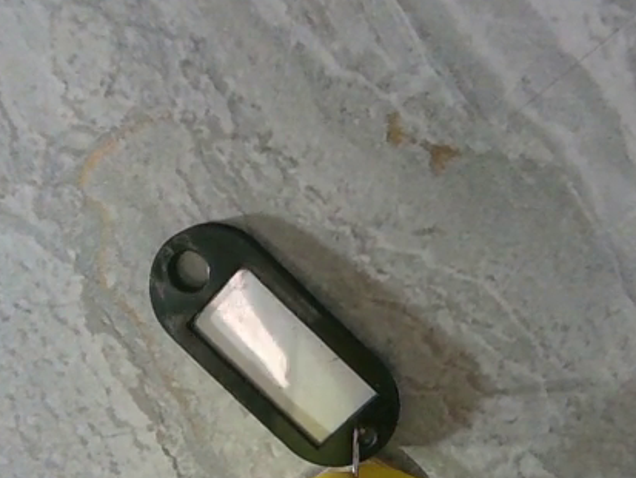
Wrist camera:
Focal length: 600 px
What's the depth to the keys near 276,358, in centimeters?
10.1
Depth of the surface at 227,392 from the viewer, in centimeters?
10.5
Which is nearer to us in this shot, the surface at 147,366 or the surface at 624,82?
surface at 624,82
Distance of the surface at 584,333 from camera < 19 cm? True or false?
true
Camera distance of the surface at 142,301, in centimeters?
10.5
is the camera less than 20 cm away from the surface at 271,458
True or false?
true
